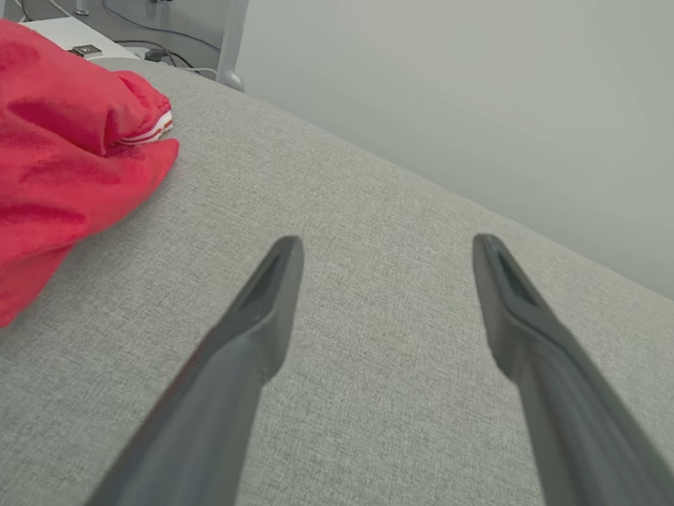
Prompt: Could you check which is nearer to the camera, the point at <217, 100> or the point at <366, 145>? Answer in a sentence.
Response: Depth-wise, of the point at <217, 100> and the point at <366, 145>, the nearer is the point at <217, 100>.

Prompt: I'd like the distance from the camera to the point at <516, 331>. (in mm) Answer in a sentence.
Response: The camera sees the point at <516, 331> at a depth of 76mm.

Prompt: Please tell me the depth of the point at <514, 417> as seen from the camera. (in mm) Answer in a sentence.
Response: From where the picture was taken, the point at <514, 417> is about 260mm away.

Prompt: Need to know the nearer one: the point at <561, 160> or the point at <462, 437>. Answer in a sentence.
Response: From the camera's viewpoint, the closer of the point at <561, 160> and the point at <462, 437> is the point at <462, 437>.

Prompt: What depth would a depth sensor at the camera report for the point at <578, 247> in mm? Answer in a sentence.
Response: The camera sees the point at <578, 247> at a depth of 663mm.

